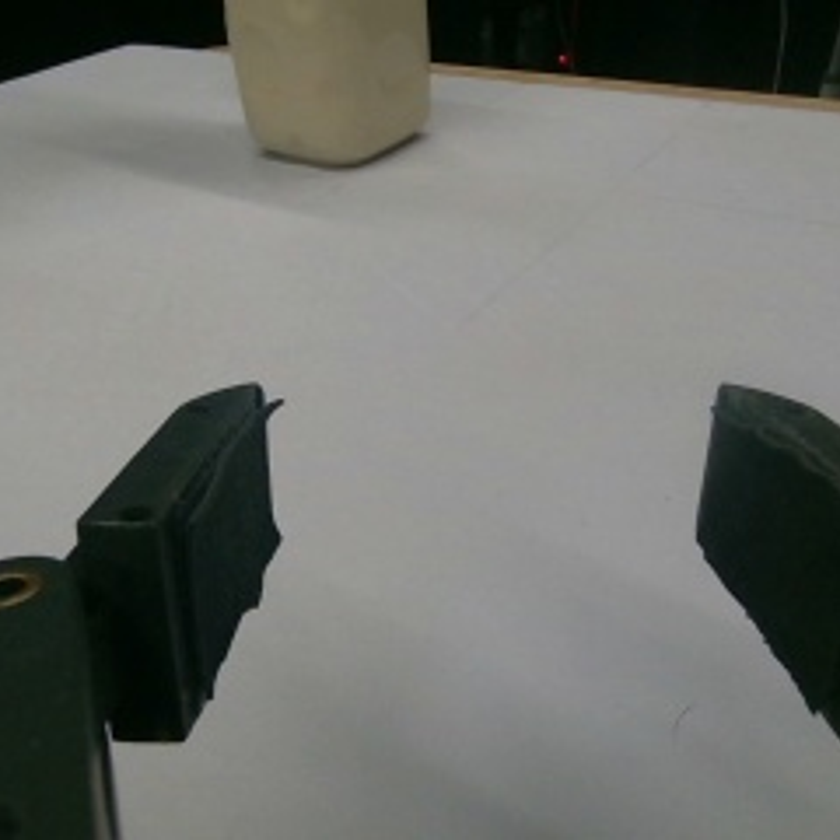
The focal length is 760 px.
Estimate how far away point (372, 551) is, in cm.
17.7
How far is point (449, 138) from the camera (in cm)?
40.8
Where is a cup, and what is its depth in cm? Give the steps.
Pixel: (330, 82)
Edges: (239, 84), (428, 84)
Span in pixels = 428 - 239 = 189 px
Real span: about 9.5 cm
Depth = focal length * real span / span in pixels = 760 * 9.5 / 189 = 38.2 cm
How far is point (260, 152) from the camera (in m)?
0.411
